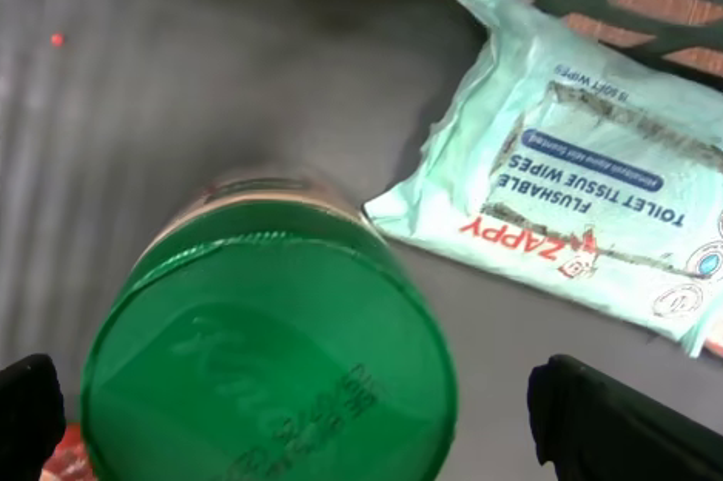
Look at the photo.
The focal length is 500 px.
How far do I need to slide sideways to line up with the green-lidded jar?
0.4 centimetres to the left
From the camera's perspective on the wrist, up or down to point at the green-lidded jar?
up
